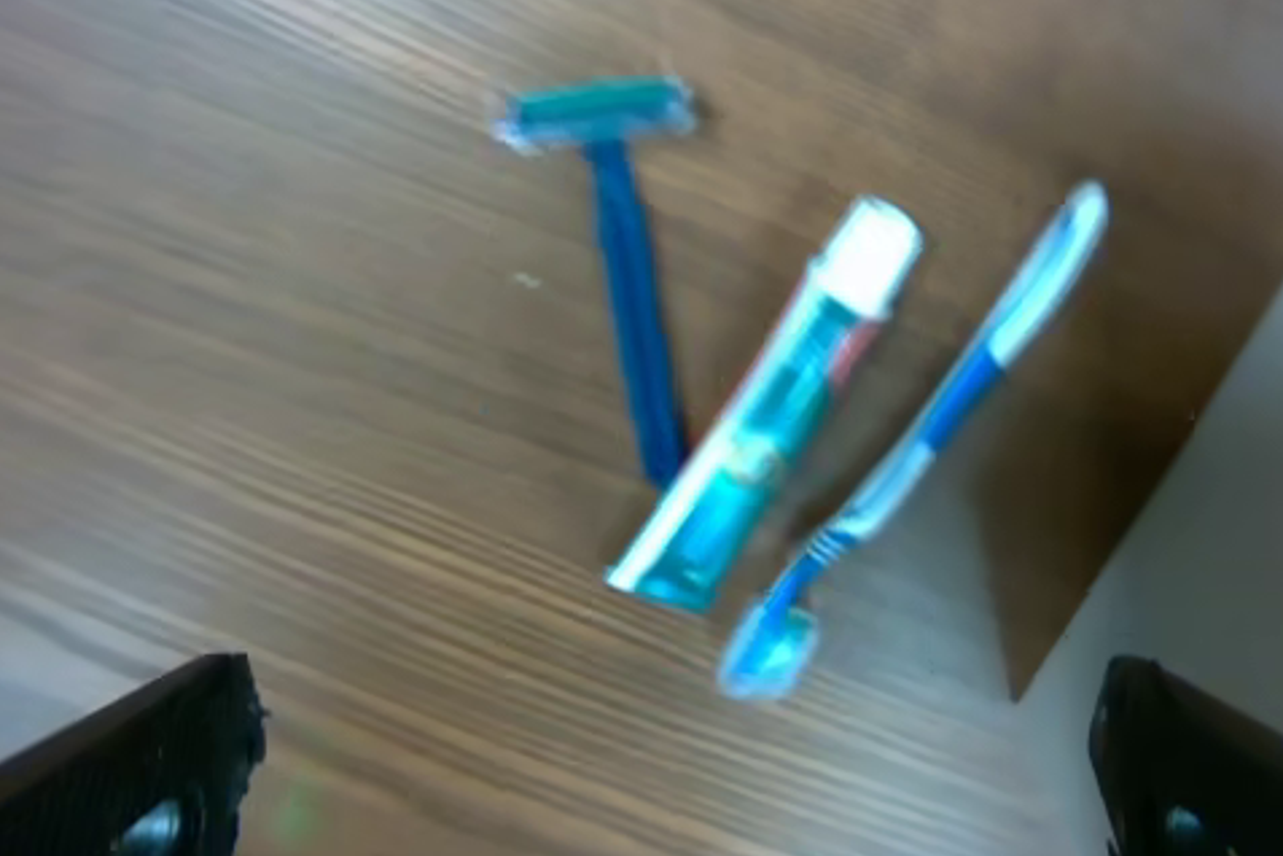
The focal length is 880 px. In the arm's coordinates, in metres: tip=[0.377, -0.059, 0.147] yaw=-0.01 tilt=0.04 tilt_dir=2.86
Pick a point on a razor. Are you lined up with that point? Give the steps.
Razor: pixel (619, 230)
Going straight down, the gripper lands at: (703, 263)
Gap right in the picture: about -0.022 m
Gap up in the picture: about 0.010 m
Picture right, in the arm's axes = (cos(yaw), sin(yaw)) = (cos(-0.01), sin(-0.01)) = (1.000, -0.010)
Picture up, in the arm's axes = (-sin(yaw), cos(yaw)) = (0.010, 1.000)
Move = gap right * picture right + gap up * picture up = -0.022 * (1.000, -0.010) + 0.010 * (0.010, 1.000) = (-0.022, 0.010) m
Goal = tip + move = (0.377, -0.059) + (-0.022, 0.010) = (0.355, -0.049) m
Distance to move = sqrt((-0.022)^2 + 0.010^2) = 0.024 m
Lined up (within 0.02 m)? 0.024 >= 0.02, so no
